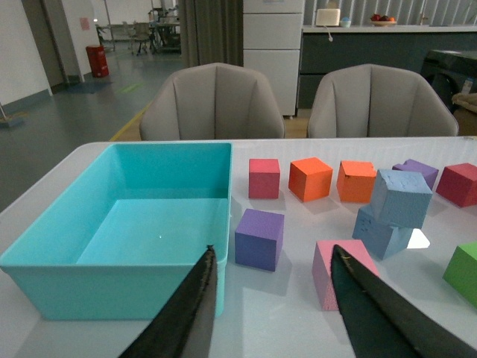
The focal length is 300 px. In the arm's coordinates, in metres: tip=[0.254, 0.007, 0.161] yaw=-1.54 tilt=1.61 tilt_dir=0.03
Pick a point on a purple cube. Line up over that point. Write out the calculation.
Purple cube: pixel (258, 233)
Going straight down, the gripper lands: below the image
Error right in the image ≈ 0.028 m
Error up in the image ≈ 0.243 m
Image right, in the arm's axes = (cos(yaw), sin(yaw)) = (cos(-1.54), sin(-1.54)) = (0.031, -1.000)
Image up, in the arm's axes = (-sin(yaw), cos(yaw)) = (1.000, 0.031)
Move = error right × image right + error up × image up = 0.028 × (0.031, -1.000) + 0.243 × (1.000, 0.031) = (0.244, -0.020) m
New position = tip + move = (0.254, 0.007) + (0.244, -0.020) = (0.498, -0.013) m
Distance to move = √(0.244² + (-0.020)²) = 0.245 m
Lined up to begin with (within 0.02 m)? 0.245 ≥ 0.02, so no
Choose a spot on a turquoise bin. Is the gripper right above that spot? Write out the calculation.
Turquoise bin: pixel (112, 249)
Going straight down, the gripper lands: below the image
Error right in the image ≈ -0.196 m
Error up in the image ≈ 0.286 m
Image right, in the arm's axes = (cos(yaw), sin(yaw)) = (cos(-1.54), sin(-1.54)) = (0.031, -1.000)
Image up, in the arm's axes = (-sin(yaw), cos(yaw)) = (1.000, 0.031)
Move = error right × image right + error up × image up = -0.196 × (0.031, -1.000) + 0.286 × (1.000, 0.031) = (0.280, 0.205) m
New position = tip + move = (0.254, 0.007) + (0.280, 0.205) = (0.534, 0.212) m
Distance to move = √(0.280² + 0.205²) = 0.347 m
Lined up (within 0.02 m)? 0.347 ≥ 0.02, so no
